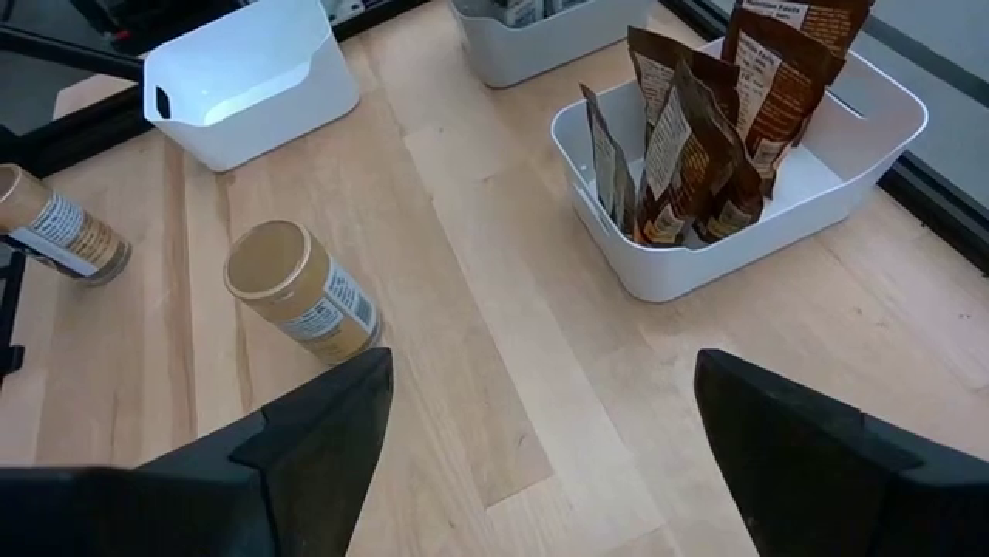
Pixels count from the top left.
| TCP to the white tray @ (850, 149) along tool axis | 10 inches |
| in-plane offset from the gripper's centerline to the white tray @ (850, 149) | 9 inches right / 1 inch up |
